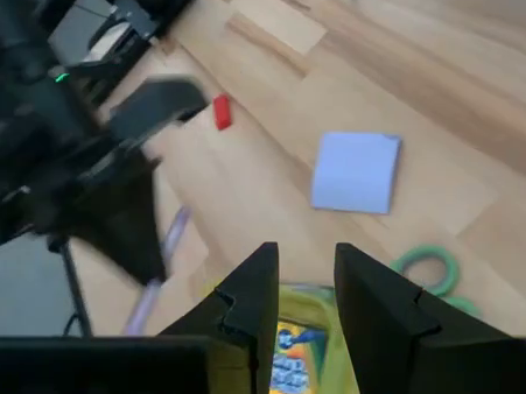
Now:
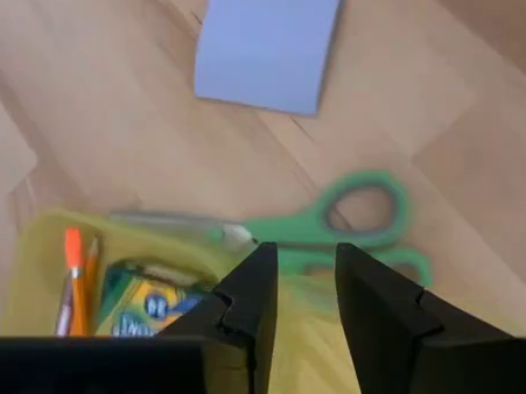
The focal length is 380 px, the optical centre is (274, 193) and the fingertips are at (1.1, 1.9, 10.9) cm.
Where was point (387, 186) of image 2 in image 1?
[440, 255]
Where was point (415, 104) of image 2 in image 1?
[455, 202]
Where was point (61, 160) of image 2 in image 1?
[224, 251]
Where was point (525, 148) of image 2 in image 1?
out of view
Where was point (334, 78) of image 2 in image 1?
[399, 191]
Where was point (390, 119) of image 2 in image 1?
[438, 212]
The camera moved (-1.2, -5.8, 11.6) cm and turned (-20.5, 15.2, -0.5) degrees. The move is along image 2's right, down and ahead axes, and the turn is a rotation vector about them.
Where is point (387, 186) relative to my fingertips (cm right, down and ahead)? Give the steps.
Match in image 1: (440, 255)
Lens distortion: small
Without the rotation = (440, 255) rotated by (20.5, -15.2, 0.5) degrees = (330, 118)
Shift in y = 118 − 186 = -68 px
Pixels from centre = 118 − 193 = -75 px
Depth = (focal length × move down − pixels from centre × move ahead) / shift = (380 × (-5.8) − (-75) × 11.6) / (-68) = (-2204 − (-870)) / (-68) = -1334 / (-68) = 19.6 cm
Right of the camera = (x − centre x) × depth / focal length = (387 − 274) × 19.6 / 380 = 5.8 cm
Down from the camera = (y − centre y) × depth / focal length = (186 − 193) × 19.6 / 380 = -0.4 cm
Offset = (right, down, depth) − fingertips = (5.8, -0.4, 19.6) − (1.1, 1.9, 10.9) = (4.7, -2.3, 8.7) cm
Would closing now pinch that exact spot? no
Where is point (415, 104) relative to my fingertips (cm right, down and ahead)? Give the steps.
Match in image 1: (455, 202)
Lens distortion: small
Without the rotation = (455, 202) rotated by (20.5, -15.2, 0.5) degrees = (349, 67)
Shift in x = 349 − 415 = -66 px
Pixels from centre = 349 − 274 = 75 px
Depth = (focal length × move right − pixels from centre × move ahead) / shift = (380 × (-1.2) − 75 × 11.6) / (-66) = (-456 − 870) / (-66) = -1326 / (-66) = 20.1 cm
Right of the camera = (x − centre x) × depth / focal length = (415 − 274) × 20.1 / 380 = 7.5 cm
Down from the camera = (y − centre y) × depth / focal length = (104 − 193) × 20.1 / 380 = -4.7 cm
Offset = (right, down, depth) − fingertips = (7.5, -4.7, 20.1) − (1.1, 1.9, 10.9) = (6.4, -6.6, 9.2) cm
Would closing now pinch that exact spot? no
